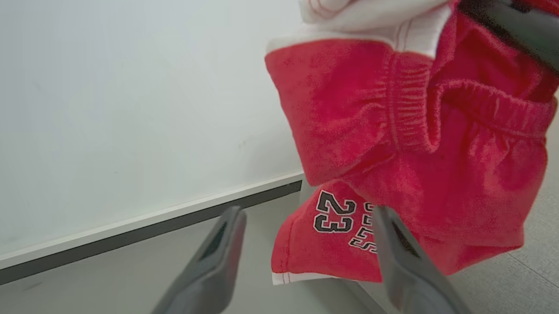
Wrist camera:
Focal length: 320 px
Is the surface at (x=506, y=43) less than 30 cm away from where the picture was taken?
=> Yes.
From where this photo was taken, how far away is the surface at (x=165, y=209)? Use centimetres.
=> 76.0 cm.
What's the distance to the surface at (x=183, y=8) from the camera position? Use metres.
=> 0.596 m.
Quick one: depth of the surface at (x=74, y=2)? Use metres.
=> 0.511 m.
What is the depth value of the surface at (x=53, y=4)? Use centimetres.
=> 49.9 cm.
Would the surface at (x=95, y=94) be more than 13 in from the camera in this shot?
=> Yes.
